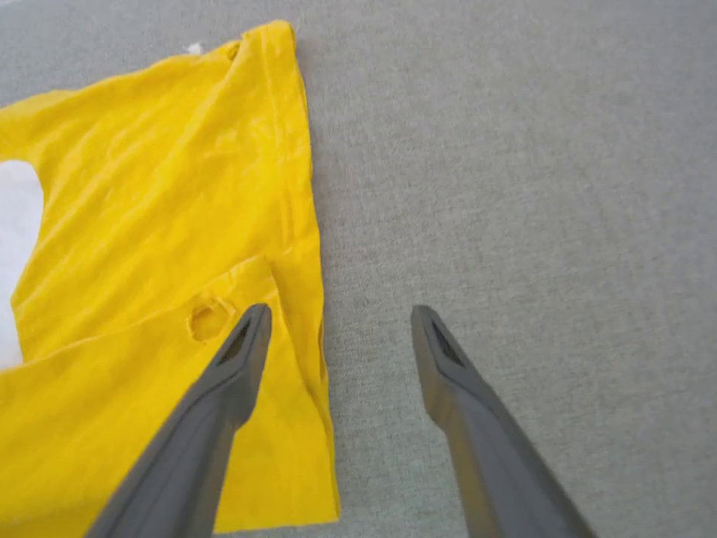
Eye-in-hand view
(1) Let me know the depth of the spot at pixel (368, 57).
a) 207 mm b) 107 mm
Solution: a) 207 mm
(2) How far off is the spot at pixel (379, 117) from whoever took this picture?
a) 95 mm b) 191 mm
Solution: b) 191 mm
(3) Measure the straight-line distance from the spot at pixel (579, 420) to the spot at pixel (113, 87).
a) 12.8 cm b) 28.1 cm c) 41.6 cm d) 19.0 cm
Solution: b) 28.1 cm
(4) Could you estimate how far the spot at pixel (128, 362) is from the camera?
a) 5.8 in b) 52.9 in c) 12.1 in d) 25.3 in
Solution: a) 5.8 in
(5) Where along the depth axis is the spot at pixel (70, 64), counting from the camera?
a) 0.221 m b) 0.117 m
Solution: a) 0.221 m
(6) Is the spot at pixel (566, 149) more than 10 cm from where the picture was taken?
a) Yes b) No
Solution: a) Yes
